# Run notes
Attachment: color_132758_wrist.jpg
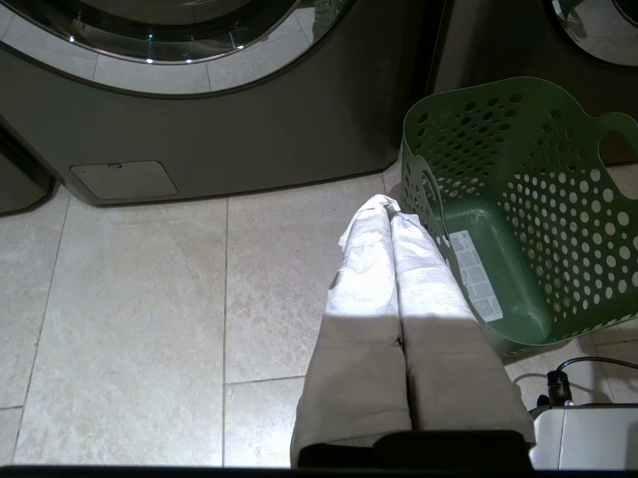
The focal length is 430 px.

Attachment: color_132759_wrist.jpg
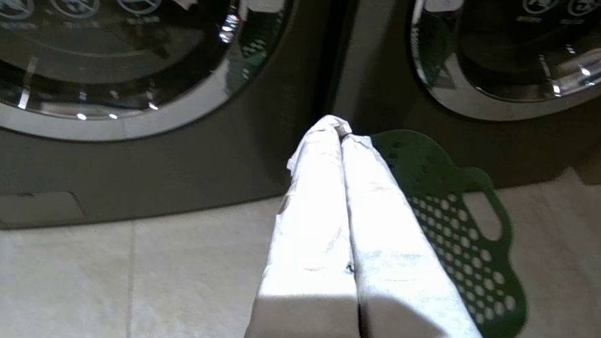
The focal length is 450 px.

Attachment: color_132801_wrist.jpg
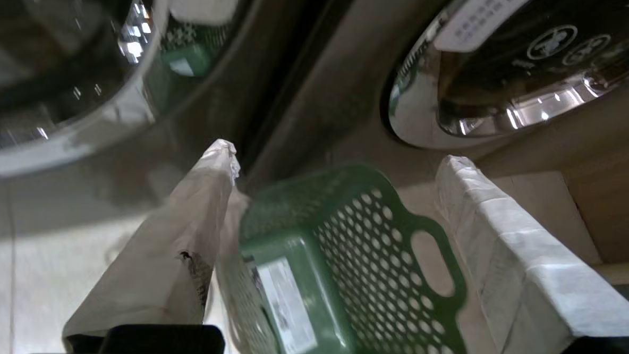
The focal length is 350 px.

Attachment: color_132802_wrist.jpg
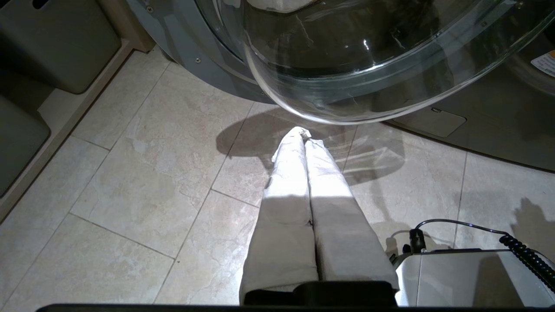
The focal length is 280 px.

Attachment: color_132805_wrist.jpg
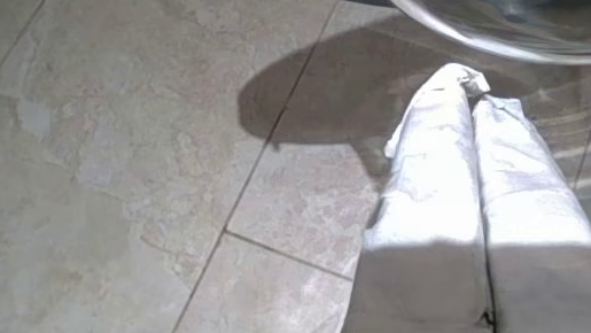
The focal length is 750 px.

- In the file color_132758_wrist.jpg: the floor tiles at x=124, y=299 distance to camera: 84.3 cm
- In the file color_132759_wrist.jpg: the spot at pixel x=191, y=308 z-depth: 89.8 cm
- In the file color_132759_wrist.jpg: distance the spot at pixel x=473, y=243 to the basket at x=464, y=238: 2.1 cm
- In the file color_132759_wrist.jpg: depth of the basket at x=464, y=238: 77.0 cm
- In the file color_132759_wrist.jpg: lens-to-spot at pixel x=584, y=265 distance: 105.6 cm
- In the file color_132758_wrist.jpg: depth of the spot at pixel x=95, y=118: 70.3 cm
